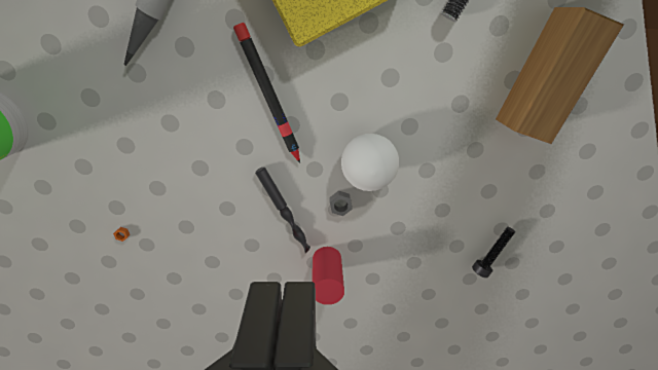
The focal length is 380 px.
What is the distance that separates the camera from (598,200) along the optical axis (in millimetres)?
305

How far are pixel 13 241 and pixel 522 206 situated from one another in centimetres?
40.9

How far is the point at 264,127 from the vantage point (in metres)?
0.27

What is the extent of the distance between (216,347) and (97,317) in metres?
0.11

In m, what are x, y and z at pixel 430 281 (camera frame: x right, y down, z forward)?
(0.089, 0.084, 0.335)

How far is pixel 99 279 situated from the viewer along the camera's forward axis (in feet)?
1.07

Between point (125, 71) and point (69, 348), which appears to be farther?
point (69, 348)

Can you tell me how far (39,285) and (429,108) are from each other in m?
0.35

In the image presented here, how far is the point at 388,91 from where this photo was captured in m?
0.27

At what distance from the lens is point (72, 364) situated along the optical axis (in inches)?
14.41

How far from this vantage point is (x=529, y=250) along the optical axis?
1.062 ft

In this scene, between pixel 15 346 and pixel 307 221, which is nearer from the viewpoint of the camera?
pixel 307 221

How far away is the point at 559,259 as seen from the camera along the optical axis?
1.078 feet

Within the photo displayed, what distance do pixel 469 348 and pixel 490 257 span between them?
0.12m

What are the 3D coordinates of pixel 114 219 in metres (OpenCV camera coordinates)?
(-0.169, 0.027, 0.301)

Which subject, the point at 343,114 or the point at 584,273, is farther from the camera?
the point at 584,273

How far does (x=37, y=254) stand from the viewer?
31.3cm
